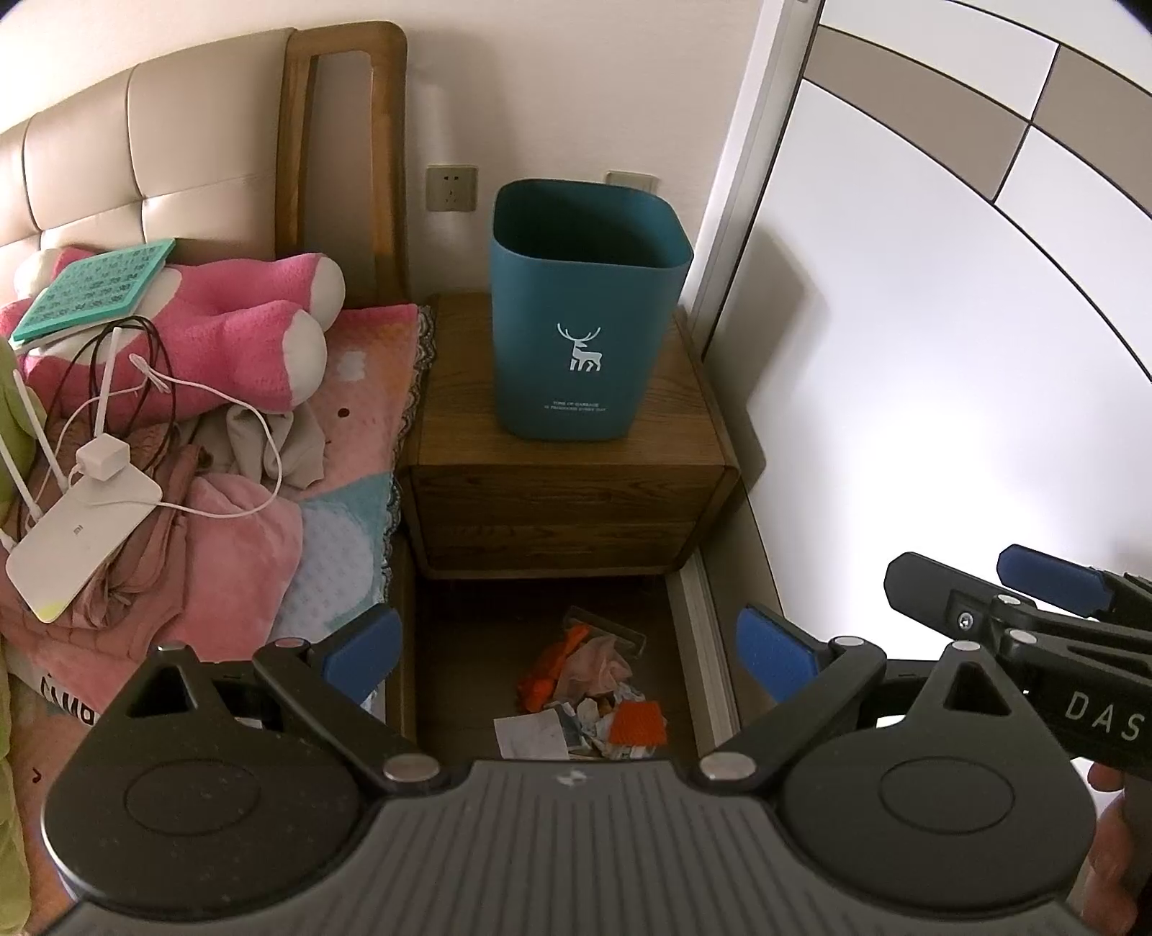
width of the teal bin at pixel (586,309) in scene: 208 millimeters
closer one (the bedside cabinet at pixel (569,460), the pink plush toy at pixel (238,324)): The pink plush toy
depth of the teal bin at pixel (586,309): 543 millimeters
